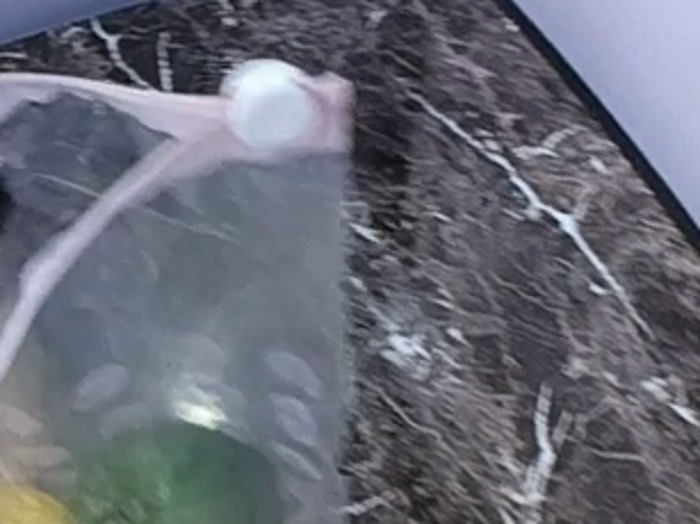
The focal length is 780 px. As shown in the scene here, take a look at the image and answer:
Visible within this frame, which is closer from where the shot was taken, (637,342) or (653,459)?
(653,459)

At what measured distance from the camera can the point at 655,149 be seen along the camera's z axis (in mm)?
608

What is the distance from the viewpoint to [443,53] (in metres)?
0.646

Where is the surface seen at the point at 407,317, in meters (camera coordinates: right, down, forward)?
(0.037, 0.036, 0.504)

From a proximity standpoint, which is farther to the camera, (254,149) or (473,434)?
(473,434)

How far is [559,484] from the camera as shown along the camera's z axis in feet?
1.476

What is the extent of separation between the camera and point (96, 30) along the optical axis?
0.639 meters

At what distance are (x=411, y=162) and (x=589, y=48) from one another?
209 millimetres

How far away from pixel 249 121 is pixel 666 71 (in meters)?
0.518

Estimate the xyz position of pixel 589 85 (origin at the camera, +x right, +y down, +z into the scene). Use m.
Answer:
(0.214, -0.154, 0.659)

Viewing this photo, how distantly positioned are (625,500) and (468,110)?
320mm

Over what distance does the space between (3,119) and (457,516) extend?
0.351m

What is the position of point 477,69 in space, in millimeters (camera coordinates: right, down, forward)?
(109, -160, 638)

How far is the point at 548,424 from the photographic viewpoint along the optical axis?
0.471m

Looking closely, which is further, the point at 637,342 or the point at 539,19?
the point at 539,19

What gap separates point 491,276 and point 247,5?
0.331 m

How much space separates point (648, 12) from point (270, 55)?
0.309m

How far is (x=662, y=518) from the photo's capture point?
442 millimetres

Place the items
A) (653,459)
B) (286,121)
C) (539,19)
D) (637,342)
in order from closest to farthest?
(286,121)
(653,459)
(637,342)
(539,19)

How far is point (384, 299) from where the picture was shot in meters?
0.510

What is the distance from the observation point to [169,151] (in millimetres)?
142

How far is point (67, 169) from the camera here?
0.561 ft

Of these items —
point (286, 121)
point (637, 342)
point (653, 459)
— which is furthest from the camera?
point (637, 342)
